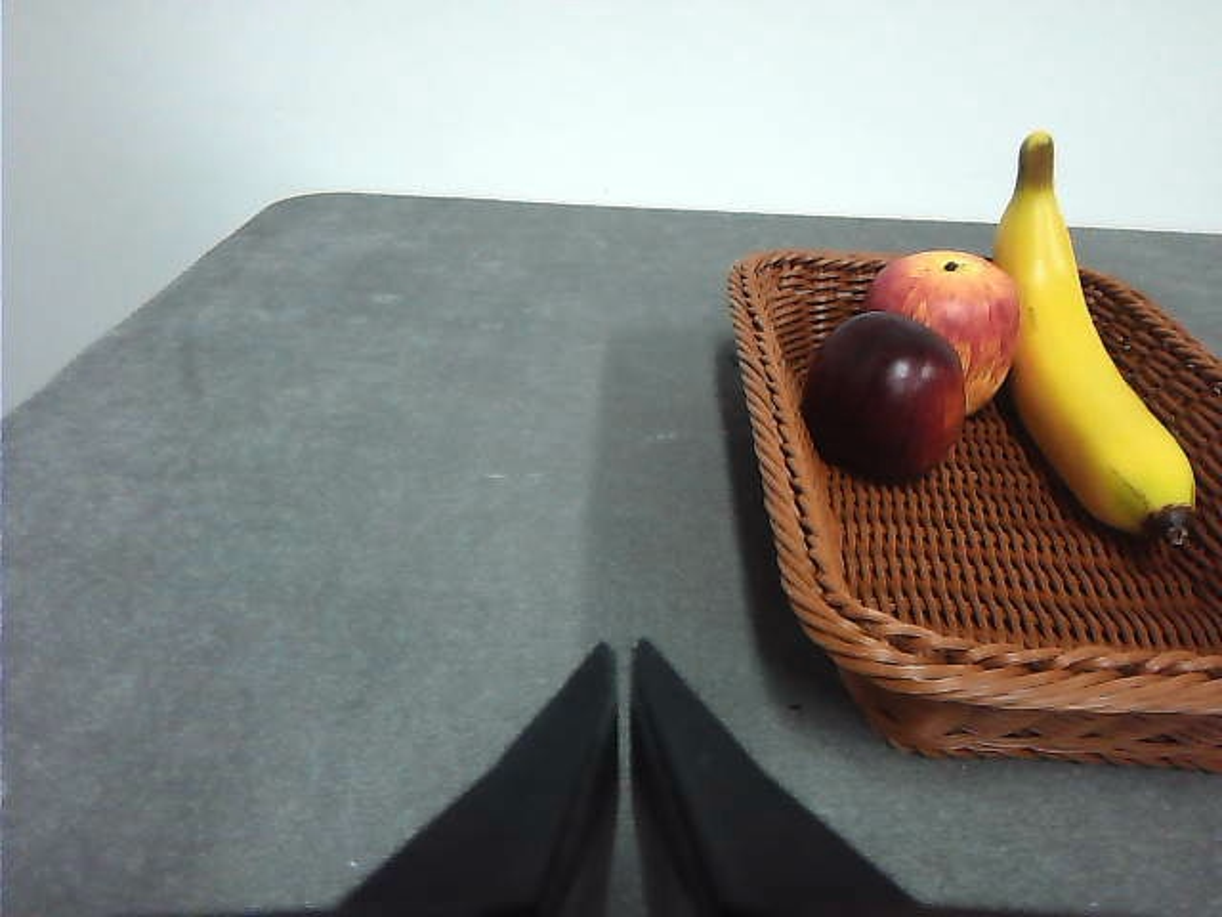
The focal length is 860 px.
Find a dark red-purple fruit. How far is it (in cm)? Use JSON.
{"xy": [884, 402], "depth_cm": 32.8}
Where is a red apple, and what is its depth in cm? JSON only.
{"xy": [951, 291], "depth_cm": 36.6}
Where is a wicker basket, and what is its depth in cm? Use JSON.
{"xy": [990, 621], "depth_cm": 29.1}
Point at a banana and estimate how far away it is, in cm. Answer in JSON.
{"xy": [1089, 421], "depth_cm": 33.8}
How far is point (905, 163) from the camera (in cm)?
67.5
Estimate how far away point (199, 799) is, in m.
0.23
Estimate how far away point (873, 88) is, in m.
0.65
